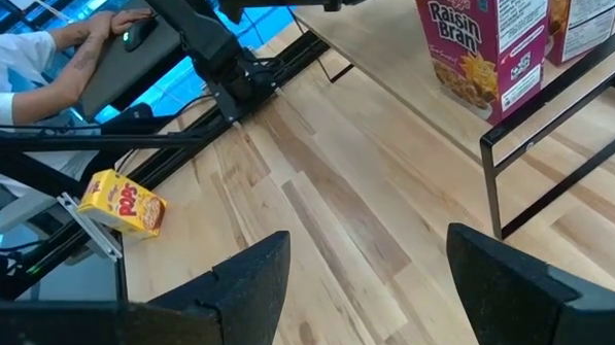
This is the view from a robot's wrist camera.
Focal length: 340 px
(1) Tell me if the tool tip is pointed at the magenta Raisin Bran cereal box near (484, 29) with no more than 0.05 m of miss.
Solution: no
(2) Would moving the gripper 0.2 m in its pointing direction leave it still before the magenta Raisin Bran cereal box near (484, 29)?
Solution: no
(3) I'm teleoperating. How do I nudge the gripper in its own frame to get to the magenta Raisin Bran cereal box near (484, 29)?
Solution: 0.077 m right, 0.071 m up, 0.118 m forward
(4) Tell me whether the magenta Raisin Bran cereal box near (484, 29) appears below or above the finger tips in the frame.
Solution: above
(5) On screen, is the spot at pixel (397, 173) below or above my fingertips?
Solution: above
